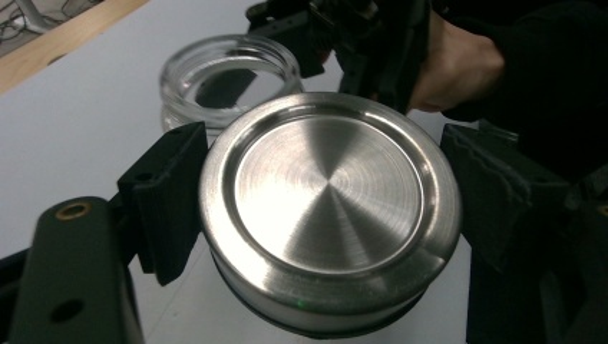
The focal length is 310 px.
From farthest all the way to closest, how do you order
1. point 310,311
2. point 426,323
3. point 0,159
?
point 0,159 → point 426,323 → point 310,311

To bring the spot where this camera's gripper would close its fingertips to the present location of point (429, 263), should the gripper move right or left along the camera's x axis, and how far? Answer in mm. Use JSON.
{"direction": "right", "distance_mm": 25}

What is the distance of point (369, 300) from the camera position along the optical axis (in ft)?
0.226

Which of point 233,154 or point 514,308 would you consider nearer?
point 233,154

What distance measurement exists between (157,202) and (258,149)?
0.032m

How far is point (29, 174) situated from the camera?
0.281 metres

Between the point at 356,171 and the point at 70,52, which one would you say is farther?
the point at 70,52

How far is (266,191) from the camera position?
85mm

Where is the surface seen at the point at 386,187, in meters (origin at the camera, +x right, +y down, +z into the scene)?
(0.023, 0.004, 0.087)

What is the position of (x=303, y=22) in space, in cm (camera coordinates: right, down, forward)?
(-0.1, -8.7, 17.9)

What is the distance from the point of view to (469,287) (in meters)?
0.237

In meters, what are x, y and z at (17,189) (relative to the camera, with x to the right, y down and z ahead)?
(-0.251, 0.015, 0.270)

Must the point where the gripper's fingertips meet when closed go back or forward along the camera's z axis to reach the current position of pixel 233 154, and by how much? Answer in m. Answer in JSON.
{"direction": "back", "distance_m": 0.018}

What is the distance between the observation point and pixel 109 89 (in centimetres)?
35.7

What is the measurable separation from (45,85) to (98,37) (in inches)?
4.27

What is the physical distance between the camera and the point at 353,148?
93mm

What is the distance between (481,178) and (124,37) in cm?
49.0

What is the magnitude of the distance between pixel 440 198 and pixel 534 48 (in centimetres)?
21.1

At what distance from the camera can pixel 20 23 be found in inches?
60.99

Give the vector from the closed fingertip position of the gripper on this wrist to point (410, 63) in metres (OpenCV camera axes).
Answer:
(0.046, -0.047, 0.041)

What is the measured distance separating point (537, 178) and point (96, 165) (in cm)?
33.2

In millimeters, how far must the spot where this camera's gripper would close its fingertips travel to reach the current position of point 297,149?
16

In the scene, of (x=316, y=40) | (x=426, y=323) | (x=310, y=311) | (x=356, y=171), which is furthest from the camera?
(x=426, y=323)

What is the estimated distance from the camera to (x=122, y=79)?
1.211ft

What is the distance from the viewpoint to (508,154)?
3.30 inches

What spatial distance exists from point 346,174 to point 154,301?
0.656ft

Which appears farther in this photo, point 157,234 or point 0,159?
point 0,159
